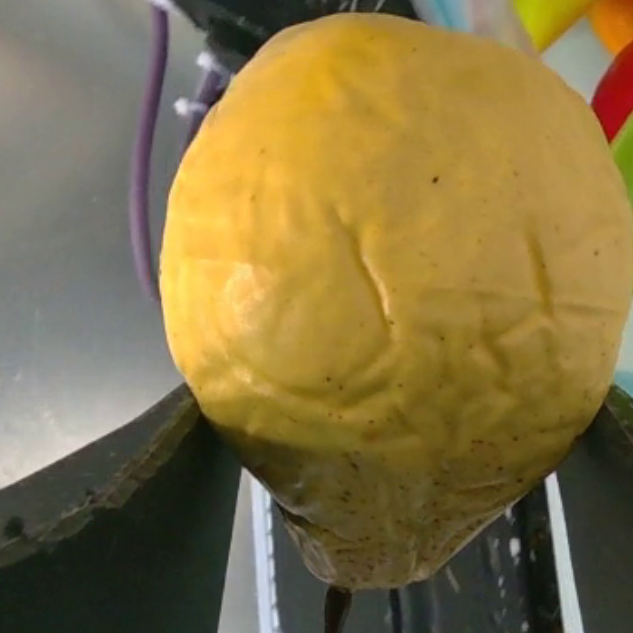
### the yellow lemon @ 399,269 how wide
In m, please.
0.065 meters

